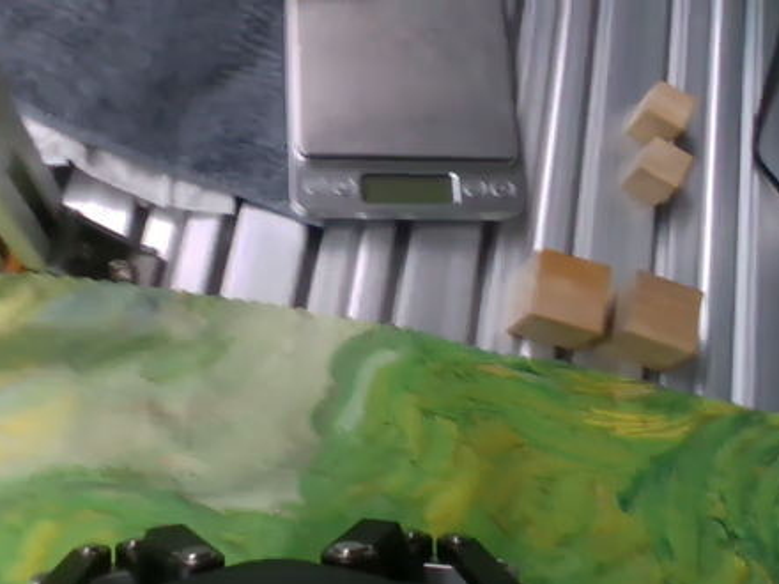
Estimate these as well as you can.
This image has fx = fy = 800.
For a 0.06 m opening, is the block at pixel (x=562, y=284) narrow enough? Write 1 for yes and 0 for no.
=> 1
Tell me if the cube at pixel (x=661, y=169) would slide into a 0.05 m opening without touching the sides. Write 1 for yes and 0 for no.
=> 1
How far is the block at pixel (x=562, y=284) away from the cube at pixel (x=661, y=169)?
=> 0.087 m
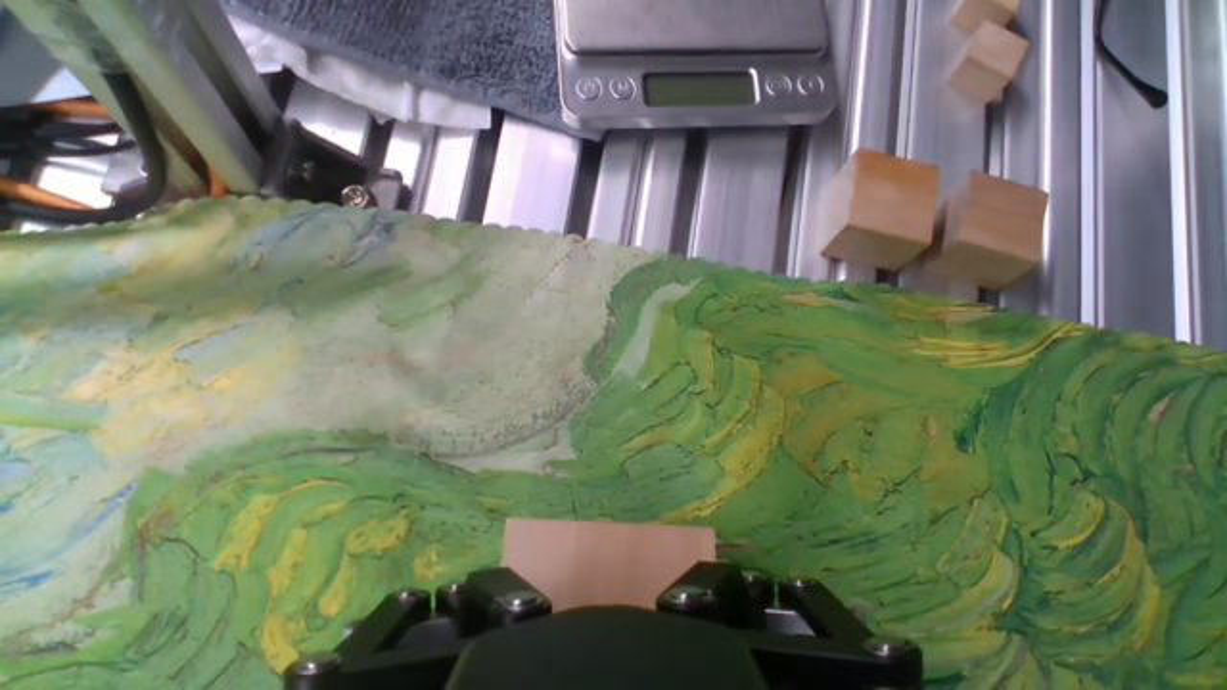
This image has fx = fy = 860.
How far is the cube at pixel (x=994, y=54) away from the digital scale at pixel (x=671, y=64)?
=> 0.129 m
